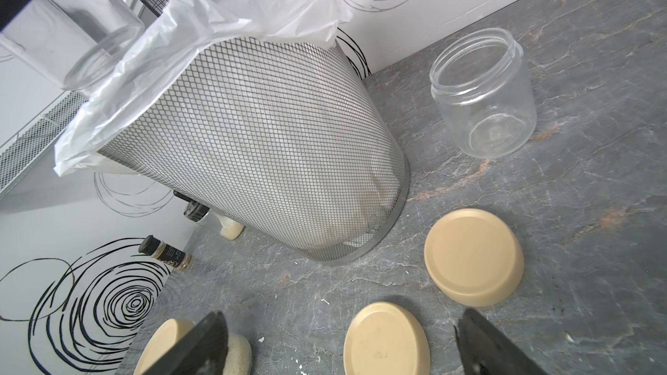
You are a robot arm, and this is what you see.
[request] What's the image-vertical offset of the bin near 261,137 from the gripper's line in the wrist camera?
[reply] 19 millimetres up.
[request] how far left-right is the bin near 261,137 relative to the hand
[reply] 70 millimetres to the left.
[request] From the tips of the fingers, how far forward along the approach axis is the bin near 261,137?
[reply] 141 millimetres.
